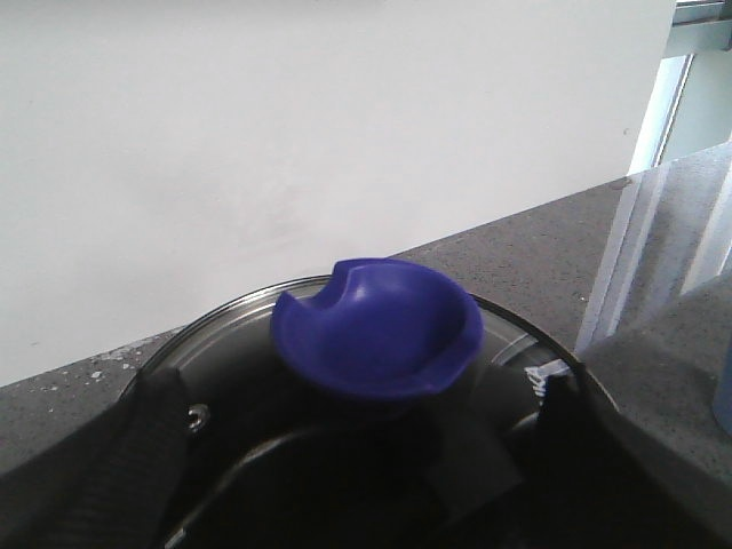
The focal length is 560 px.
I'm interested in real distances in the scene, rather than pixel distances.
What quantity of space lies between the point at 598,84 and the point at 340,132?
1.070 ft

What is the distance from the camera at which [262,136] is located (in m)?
0.424

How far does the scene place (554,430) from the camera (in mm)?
95

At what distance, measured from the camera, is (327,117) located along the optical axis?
449 mm

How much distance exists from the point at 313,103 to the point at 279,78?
0.036 meters

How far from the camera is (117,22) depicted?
33.8 cm

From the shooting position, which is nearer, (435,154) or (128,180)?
(128,180)

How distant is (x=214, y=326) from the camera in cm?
23.3

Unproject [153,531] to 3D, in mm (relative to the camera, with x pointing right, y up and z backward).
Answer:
(-33, -43, -87)

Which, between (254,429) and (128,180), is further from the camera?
(128,180)

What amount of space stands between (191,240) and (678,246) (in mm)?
479

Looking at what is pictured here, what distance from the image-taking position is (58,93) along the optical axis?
0.335 meters

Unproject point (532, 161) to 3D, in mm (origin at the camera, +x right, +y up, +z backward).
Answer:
(181, 96, -615)

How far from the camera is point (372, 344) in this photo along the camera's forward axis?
171 mm

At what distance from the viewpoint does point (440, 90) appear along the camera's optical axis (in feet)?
1.652

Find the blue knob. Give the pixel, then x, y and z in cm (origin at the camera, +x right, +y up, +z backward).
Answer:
(378,333), at (0.3, -2.6, -17.4)

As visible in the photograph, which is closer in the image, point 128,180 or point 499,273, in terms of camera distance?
point 128,180

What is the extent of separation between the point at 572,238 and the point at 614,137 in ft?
0.560
